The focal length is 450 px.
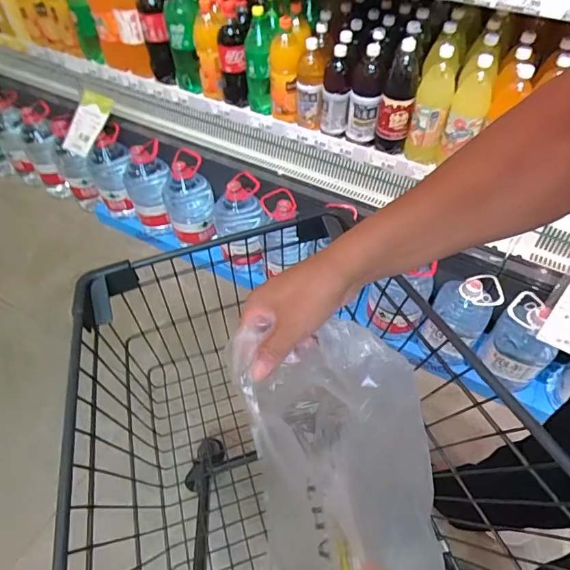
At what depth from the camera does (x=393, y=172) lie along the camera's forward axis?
119.9cm

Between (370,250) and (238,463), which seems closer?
(370,250)

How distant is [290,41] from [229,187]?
16.16 inches

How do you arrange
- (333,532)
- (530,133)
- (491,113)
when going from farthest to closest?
1. (491,113)
2. (333,532)
3. (530,133)

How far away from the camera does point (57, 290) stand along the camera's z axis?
142.2 centimetres

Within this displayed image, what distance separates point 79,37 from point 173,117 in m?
0.557

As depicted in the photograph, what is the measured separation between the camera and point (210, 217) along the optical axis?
1377 mm

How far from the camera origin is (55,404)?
1367 millimetres

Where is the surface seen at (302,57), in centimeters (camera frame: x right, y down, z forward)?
(4.5, -58.8, 115.5)

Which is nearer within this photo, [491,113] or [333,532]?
[333,532]

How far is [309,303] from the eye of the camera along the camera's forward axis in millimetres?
378

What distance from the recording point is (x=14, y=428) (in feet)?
4.261

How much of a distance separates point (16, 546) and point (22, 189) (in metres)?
1.322

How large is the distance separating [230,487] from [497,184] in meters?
0.579

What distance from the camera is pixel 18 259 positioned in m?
1.421

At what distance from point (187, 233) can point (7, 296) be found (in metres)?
0.581

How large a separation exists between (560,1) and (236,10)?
31.50 inches

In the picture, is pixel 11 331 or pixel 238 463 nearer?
pixel 238 463

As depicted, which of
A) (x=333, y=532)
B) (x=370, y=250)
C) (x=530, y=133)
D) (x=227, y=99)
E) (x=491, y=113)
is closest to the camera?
(x=530, y=133)

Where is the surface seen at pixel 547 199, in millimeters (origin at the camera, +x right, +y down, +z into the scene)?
(196, -64, 334)

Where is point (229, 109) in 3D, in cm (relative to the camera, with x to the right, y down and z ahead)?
(-16.7, -53.5, 135.8)

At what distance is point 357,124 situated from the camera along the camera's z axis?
46.16 inches

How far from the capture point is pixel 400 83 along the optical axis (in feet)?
3.524
